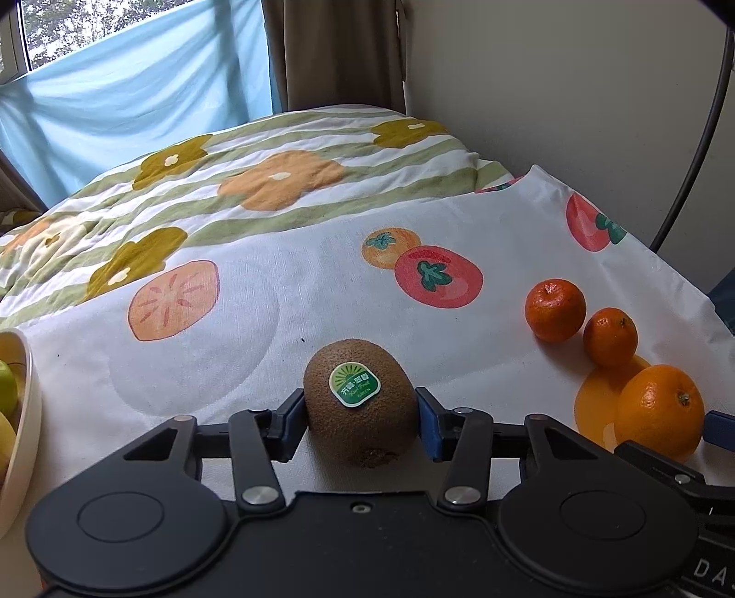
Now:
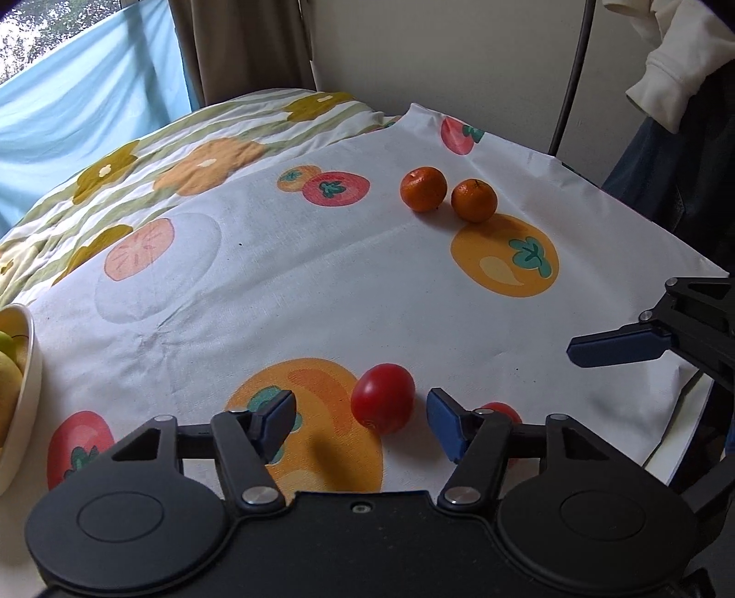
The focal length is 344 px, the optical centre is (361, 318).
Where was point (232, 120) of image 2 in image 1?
[314, 132]
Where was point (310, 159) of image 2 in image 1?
[406, 219]
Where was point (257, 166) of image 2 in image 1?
[335, 193]
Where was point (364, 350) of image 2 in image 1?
hidden
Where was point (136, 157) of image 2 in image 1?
[206, 152]
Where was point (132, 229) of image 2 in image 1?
[186, 235]
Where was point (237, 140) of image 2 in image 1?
[316, 155]
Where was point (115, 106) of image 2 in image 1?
[193, 93]
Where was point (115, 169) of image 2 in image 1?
[181, 161]
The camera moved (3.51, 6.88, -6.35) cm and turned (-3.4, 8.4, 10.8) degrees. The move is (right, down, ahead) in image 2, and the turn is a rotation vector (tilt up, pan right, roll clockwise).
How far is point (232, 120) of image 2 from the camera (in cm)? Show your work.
Match in image 1: (314, 132)
Lens distortion: too large to triangulate
Depth by eye: about 87.8 cm
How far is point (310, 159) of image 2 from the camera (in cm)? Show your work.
Match in image 1: (406, 219)
Lens distortion: too large to triangulate
Depth by eye: about 33.4 cm
